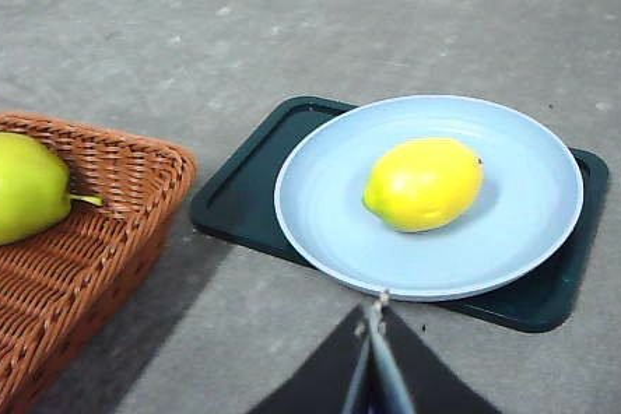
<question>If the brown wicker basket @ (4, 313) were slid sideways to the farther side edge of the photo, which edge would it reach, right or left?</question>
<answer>right</answer>
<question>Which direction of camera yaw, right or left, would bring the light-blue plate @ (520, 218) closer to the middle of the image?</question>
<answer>right</answer>
